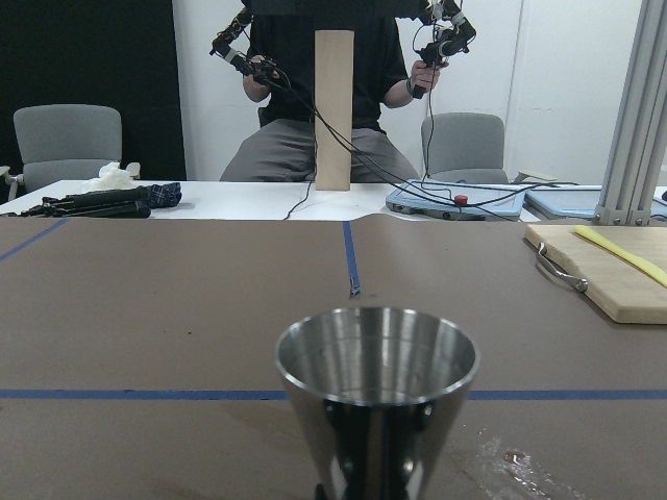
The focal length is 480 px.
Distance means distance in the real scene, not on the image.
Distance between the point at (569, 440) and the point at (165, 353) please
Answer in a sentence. The point at (165, 353) lies at a distance from the point at (569, 440) of about 292 mm.
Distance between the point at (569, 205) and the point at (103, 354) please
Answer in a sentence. The point at (569, 205) and the point at (103, 354) sit about 1012 mm from each other.
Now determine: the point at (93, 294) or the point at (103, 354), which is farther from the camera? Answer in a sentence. Between the point at (93, 294) and the point at (103, 354), the object deeper in the scene is the point at (93, 294).
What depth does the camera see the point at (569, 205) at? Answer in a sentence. The estimated depth of the point at (569, 205) from the camera is 1081 mm.
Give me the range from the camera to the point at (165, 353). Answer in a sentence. The camera is separated from the point at (165, 353) by 382 mm.
